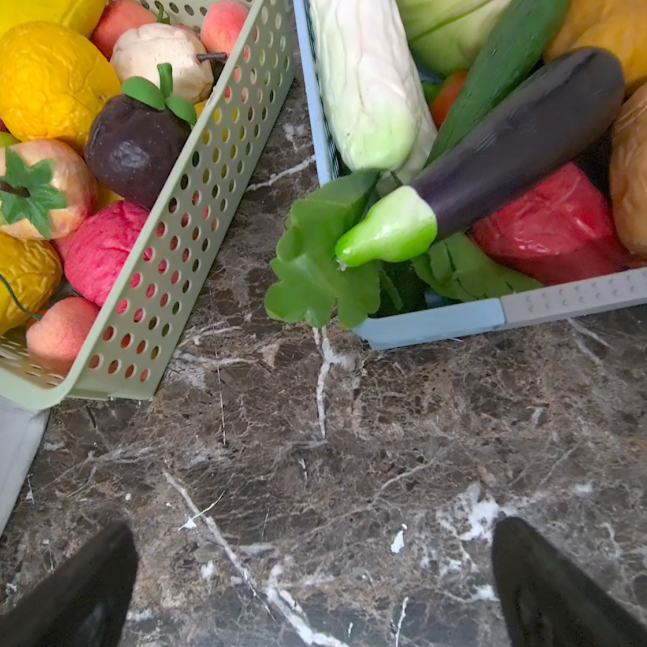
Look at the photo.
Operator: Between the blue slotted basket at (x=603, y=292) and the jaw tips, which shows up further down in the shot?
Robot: the jaw tips
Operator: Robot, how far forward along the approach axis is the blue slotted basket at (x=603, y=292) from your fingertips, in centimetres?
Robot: 7.9 cm
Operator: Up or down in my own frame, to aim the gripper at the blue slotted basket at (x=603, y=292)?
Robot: up
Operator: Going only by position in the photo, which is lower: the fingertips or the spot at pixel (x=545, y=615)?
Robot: the spot at pixel (x=545, y=615)
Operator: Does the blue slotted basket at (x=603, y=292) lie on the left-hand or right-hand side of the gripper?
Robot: right
